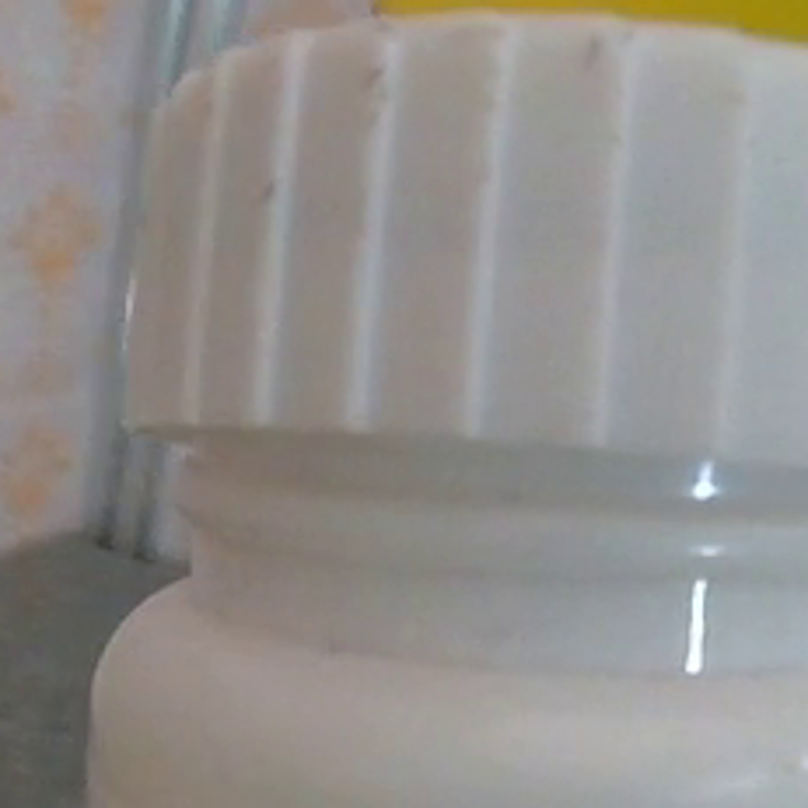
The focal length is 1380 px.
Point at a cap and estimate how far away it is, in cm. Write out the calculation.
Position in the image: (578, 232)
Edge pixels: (571, 447), (603, 18)
Apparent span = sqrt((603 - 571)**2 + (447 - 18)**2) = 430 px
True span ~ 1.5 cm
Distance from the camera = focal length * true span / apparent span = 1380 * 1.5 / 430 = 4.8 cm
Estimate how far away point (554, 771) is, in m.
0.049
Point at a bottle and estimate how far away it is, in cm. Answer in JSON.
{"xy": [547, 781], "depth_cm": 4.9}
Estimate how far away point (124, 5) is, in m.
0.670
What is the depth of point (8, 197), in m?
0.642
